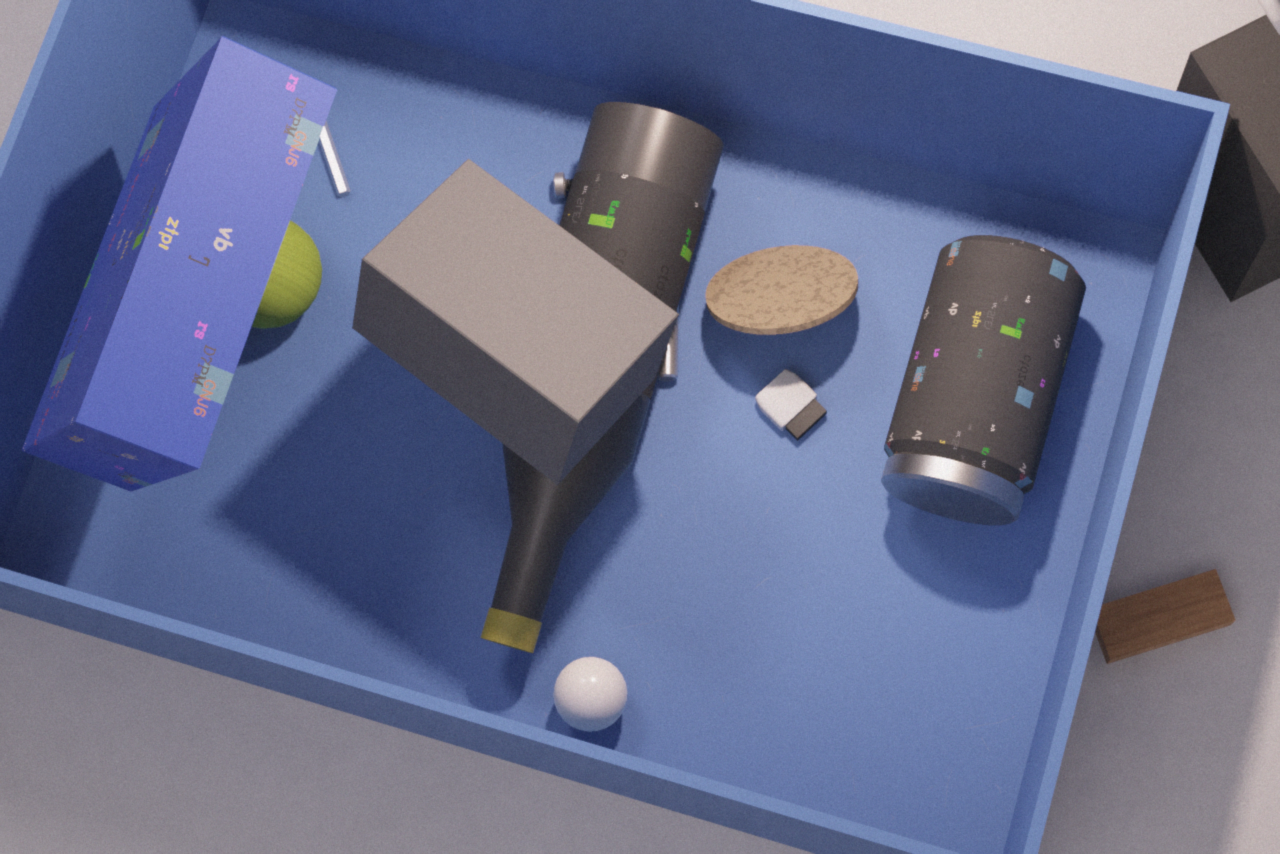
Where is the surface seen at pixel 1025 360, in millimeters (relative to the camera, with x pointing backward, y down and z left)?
(-1167, -35, -203)

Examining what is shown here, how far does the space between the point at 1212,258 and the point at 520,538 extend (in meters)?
0.419

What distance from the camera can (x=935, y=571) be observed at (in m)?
1.220

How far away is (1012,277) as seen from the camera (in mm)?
1175

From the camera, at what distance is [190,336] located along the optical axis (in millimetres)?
1069

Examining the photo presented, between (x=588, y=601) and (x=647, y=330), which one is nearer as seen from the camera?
(x=647, y=330)

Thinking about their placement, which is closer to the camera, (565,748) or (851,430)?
(565,748)

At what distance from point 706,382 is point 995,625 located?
8.34 inches

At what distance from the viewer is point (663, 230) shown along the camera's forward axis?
3.941 feet

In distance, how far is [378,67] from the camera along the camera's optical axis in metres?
1.328

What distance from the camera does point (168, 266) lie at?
1.067 metres

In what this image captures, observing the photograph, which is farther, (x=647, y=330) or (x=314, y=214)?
(x=314, y=214)

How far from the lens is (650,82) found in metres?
1.281

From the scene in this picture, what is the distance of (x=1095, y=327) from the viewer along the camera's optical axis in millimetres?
1249

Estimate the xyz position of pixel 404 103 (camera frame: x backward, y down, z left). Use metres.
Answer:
(-1.320, -0.193, 0.141)

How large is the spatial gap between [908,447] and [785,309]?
109 mm

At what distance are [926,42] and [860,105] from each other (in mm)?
103
